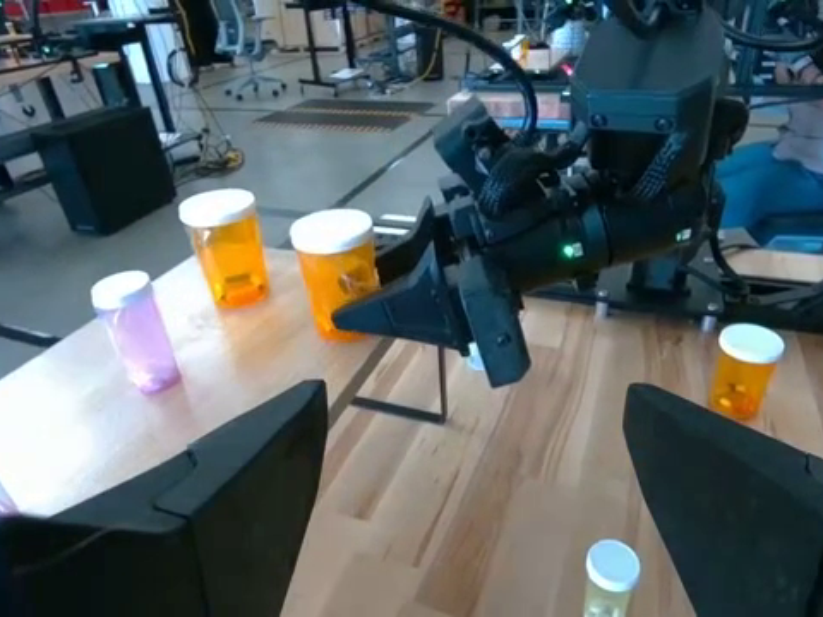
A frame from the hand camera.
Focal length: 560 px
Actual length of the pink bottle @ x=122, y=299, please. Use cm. 6
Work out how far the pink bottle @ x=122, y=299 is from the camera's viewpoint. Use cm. 27
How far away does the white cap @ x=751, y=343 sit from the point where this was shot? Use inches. 17
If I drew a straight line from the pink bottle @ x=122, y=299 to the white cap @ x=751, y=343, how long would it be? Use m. 0.43
